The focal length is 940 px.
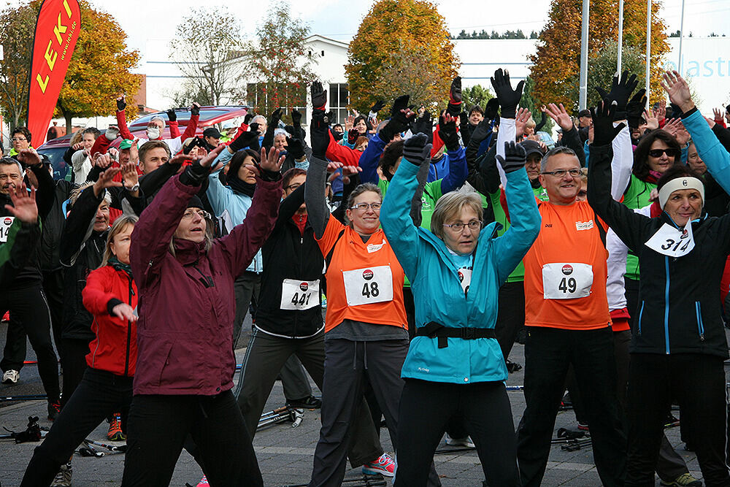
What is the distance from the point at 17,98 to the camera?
134ft

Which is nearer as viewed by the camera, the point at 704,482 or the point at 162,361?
the point at 162,361

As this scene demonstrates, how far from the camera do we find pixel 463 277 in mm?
4766

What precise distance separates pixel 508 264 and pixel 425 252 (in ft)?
1.43

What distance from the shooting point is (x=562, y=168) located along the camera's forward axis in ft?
19.0

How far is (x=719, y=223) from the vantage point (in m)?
5.26

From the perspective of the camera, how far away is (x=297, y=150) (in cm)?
617

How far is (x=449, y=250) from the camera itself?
16.0 ft

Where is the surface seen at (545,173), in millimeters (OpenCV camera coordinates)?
(1133, -440, 5887)

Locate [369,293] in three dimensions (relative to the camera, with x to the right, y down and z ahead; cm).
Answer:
(3, 30, 573)

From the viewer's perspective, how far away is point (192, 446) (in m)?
5.26

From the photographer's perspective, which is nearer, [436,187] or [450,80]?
[436,187]

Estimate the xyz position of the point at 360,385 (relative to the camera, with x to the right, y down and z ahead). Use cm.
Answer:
(-2, 87, 576)

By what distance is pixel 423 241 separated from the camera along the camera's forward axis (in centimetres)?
486

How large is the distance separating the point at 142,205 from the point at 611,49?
137ft

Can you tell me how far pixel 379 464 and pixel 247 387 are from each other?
107cm

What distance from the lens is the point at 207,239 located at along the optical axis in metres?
4.91

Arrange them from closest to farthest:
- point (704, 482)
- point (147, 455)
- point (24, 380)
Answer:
1. point (147, 455)
2. point (704, 482)
3. point (24, 380)

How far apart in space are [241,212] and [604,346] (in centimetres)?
428

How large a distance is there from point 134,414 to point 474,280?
1803mm

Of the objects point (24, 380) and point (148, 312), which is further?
point (24, 380)

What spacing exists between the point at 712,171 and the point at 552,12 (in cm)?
4577

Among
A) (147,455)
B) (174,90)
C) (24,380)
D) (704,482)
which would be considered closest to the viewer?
(147,455)
